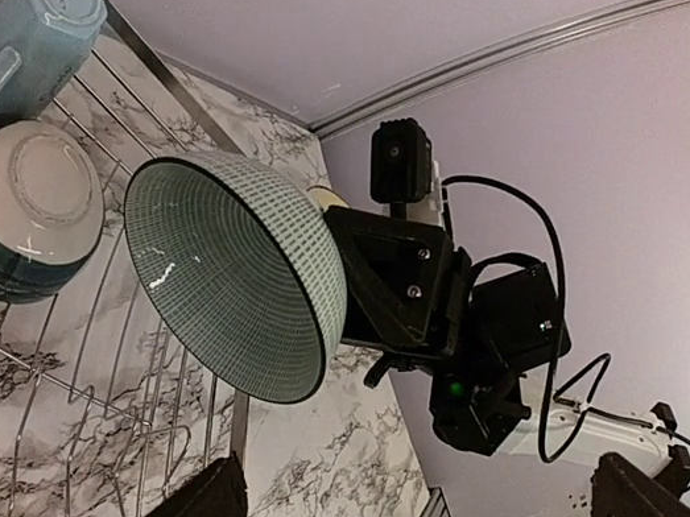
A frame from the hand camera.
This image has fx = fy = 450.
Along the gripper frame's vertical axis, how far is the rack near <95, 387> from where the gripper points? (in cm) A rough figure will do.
Move the gripper 11 cm down.

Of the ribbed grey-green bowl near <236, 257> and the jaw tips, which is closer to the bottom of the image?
The jaw tips are closer to the bottom edge than the ribbed grey-green bowl near <236, 257>.

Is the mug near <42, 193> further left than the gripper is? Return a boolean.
true

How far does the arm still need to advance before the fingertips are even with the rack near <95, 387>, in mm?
Approximately 131 mm.

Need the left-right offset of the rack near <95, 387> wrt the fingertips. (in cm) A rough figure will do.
Approximately 23 cm left.

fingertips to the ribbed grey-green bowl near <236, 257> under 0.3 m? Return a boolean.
true

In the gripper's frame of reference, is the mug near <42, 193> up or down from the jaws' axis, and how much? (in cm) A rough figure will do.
The gripper should go 4 cm up.

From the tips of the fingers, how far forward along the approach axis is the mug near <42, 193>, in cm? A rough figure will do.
Around 12 cm forward.

